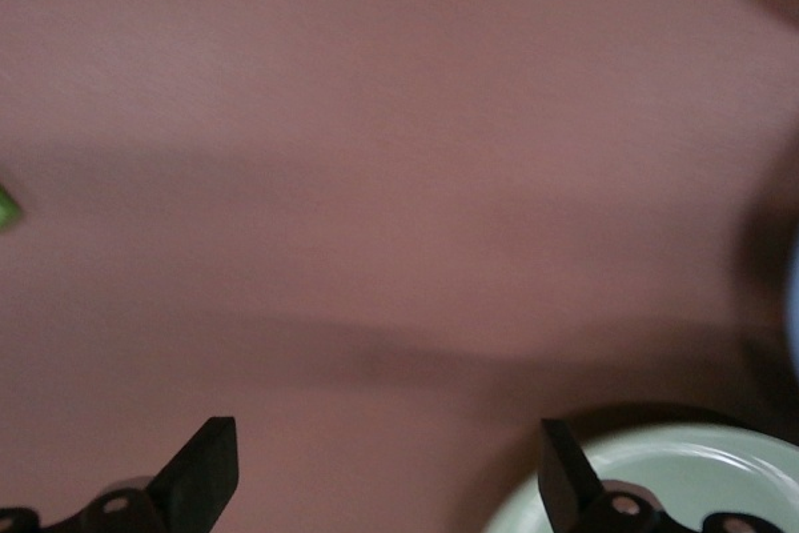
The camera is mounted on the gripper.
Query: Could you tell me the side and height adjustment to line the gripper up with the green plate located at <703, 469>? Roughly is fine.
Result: That's 15 cm right and 5 cm down.
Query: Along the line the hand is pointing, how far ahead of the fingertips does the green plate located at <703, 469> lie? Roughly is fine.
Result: Roughly 8 cm.
